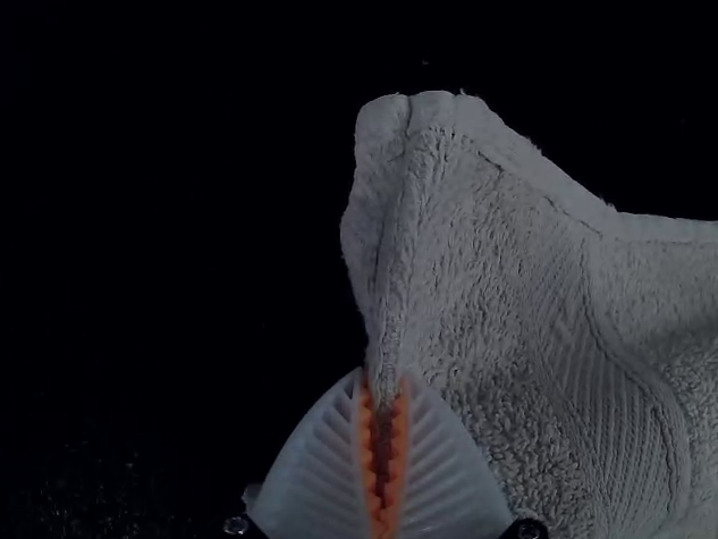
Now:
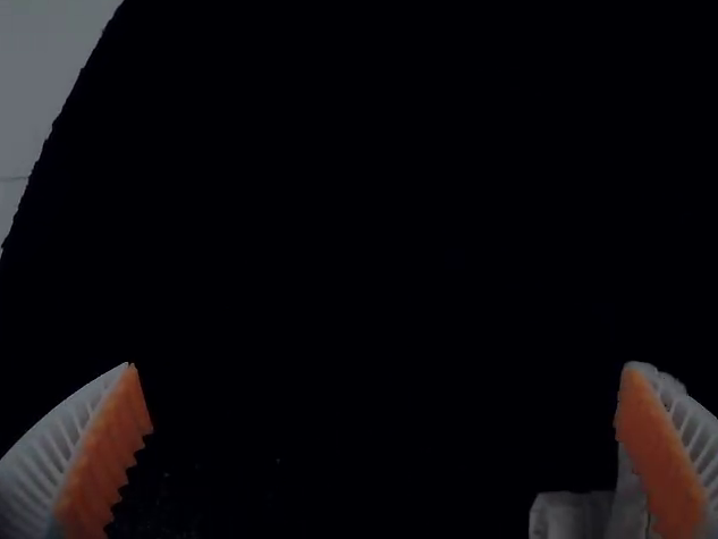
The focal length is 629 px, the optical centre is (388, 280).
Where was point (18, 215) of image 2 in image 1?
out of view
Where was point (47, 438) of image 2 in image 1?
on the gripper
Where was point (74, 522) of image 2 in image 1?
on the gripper
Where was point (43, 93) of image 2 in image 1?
out of view
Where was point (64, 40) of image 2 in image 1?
out of view
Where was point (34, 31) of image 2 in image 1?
out of view
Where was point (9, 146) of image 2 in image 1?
out of view
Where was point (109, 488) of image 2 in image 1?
on the gripper
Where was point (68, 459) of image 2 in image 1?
on the gripper
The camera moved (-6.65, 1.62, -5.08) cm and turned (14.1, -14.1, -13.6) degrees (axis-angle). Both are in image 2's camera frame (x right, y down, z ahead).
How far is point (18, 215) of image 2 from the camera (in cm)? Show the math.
Match in image 1: out of view, so can't triangulate
Depth: about 25.6 cm
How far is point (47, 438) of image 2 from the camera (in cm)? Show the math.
Match in image 1: it moves with the camera, so can't triangulate
Depth: about 9.0 cm
